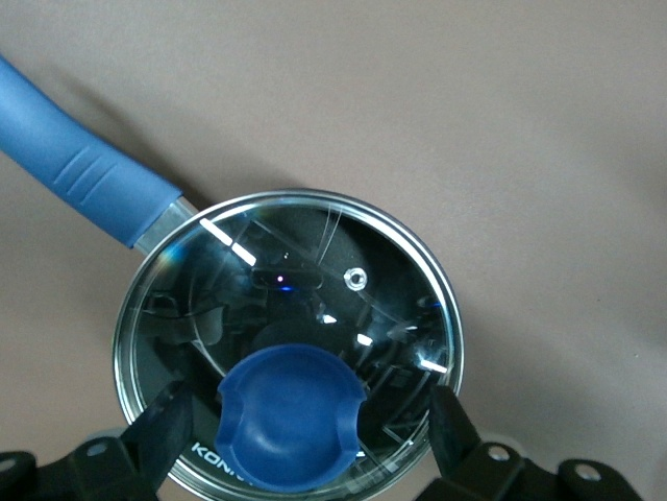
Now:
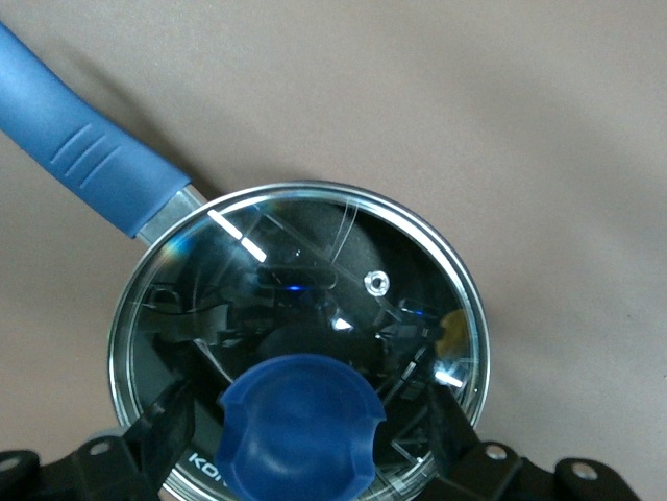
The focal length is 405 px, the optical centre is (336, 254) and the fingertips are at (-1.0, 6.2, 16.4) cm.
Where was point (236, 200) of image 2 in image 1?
[225, 209]
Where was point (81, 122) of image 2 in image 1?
[80, 145]
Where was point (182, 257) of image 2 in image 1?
[177, 264]
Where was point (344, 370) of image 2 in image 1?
[327, 357]
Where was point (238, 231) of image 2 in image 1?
[228, 237]
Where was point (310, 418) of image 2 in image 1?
[299, 401]
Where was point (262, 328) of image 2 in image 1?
[255, 325]
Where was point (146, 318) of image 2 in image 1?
[146, 323]
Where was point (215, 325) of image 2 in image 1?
[211, 326]
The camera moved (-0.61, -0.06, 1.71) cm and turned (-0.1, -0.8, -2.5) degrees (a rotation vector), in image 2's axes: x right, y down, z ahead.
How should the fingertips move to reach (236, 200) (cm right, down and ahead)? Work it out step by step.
In image 1: (225, 209)
Lens distortion: small
With the camera's turn undone = (225, 209) rotated by (0.1, 0.8, 2.5) degrees = (233, 204)
Disparity in y = 204 - 200 = 4 px, too small to triangulate
Depth by eye ≈ 16.4 cm
Right of the camera = (x - centre x) · depth / focal length = (236 - 336) · 16.4 / 405 = -4.0 cm
Down from the camera = (y - centre y) · depth / focal length = (200 - 254) · 16.4 / 405 = -2.2 cm
Offset = (right, down, depth) - fingertips = (-4.0, -2.2, 16.4) - (-1.0, 6.2, 16.4) = (-3.0, -8.4, 0.0) cm
Is that point where the fingertips would close? no
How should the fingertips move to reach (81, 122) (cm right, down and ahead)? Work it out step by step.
In image 1: (80, 145)
Lens distortion: small
With the camera's turn undone = (80, 145) rotated by (0.1, 0.8, 2.5) degrees = (93, 134)
Disparity in x = 93 - 81 = 12 px
Pixels from centre = 93 - 336 = -243 px
Depth = (focal length · move right - pixels from centre · move ahead) / disparity = (405 · (-0.61) - (-243) · 1.71) / 12 = (-247.05 - (-415.53)) / 12 = 168.48 / 12 = 14.0 cm
Right of the camera ≈ -8.9 cm
Down from the camera ≈ -4.7 cm
Offset = (right, down, depth) - fingertips = (-8.9, -4.7, 14.0) - (-1.0, 6.2, 16.4) = (-7.9, -10.9, -2.4) cm
Is that point where the fingertips would close? no
